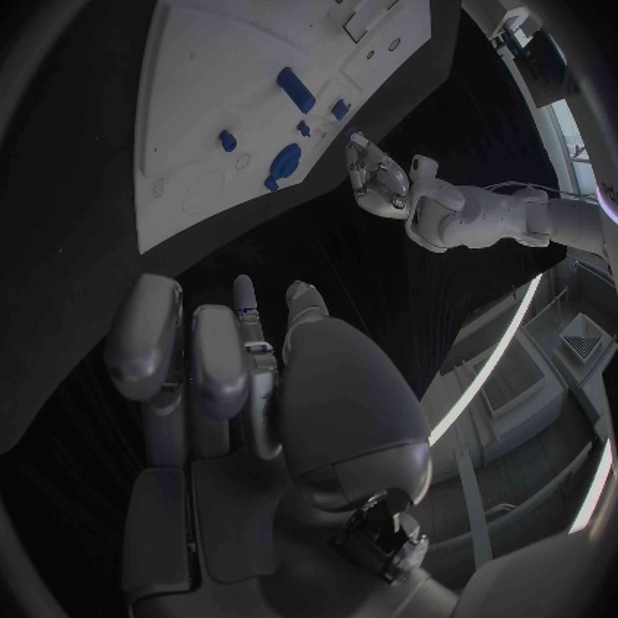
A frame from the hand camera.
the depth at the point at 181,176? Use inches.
around 6.3 inches
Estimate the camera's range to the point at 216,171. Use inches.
around 7.9 inches
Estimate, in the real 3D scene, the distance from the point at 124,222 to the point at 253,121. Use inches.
around 6.2 inches
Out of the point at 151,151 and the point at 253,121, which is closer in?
the point at 151,151
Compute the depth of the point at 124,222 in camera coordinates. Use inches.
around 5.5 inches
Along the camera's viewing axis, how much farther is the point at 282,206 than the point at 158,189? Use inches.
around 14.3 inches
